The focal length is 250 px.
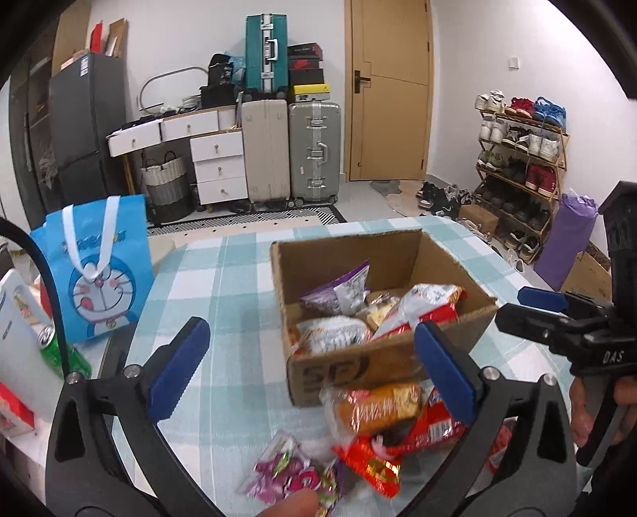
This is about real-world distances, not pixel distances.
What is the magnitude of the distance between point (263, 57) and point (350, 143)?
5.638ft

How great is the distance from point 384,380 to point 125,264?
1.977 feet

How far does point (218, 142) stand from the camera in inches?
69.22

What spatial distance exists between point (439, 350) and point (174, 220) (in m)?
2.42

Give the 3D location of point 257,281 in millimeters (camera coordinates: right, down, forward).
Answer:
(-121, 70, 521)

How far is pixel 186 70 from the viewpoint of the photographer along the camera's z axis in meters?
1.74

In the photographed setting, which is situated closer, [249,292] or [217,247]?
[249,292]

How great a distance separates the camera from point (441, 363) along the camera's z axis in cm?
7.8

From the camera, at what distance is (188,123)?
5.333 ft

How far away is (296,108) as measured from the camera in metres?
1.74

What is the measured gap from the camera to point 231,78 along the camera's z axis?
1.59 metres

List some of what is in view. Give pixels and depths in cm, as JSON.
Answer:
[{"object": "checked tablecloth", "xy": [235, 286], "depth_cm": 50.5}]

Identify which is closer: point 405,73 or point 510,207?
point 510,207

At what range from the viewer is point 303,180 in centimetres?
209.7

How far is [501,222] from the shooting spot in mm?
1919

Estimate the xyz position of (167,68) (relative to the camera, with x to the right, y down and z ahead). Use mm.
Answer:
(-1499, -1866, 1662)

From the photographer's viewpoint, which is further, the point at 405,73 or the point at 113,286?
the point at 405,73

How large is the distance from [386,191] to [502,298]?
2.60 m
